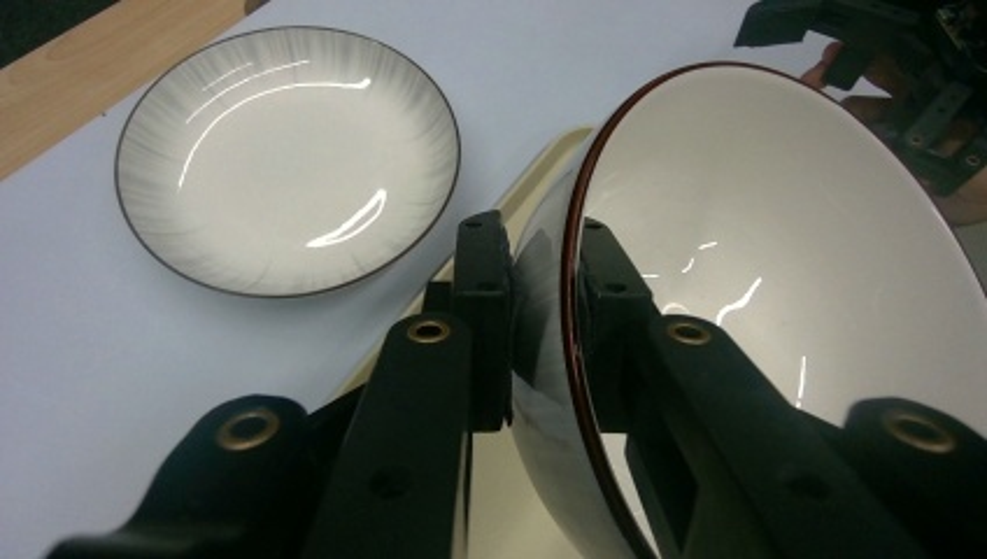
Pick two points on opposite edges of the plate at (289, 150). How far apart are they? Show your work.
Physical size ≈ 17.9 cm
Opposite edges: (117, 161), (457, 161)
Size in the image = 457 − 117 = 340 px
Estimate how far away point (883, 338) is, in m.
0.121
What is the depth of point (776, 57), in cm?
38.3
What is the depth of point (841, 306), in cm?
12.6
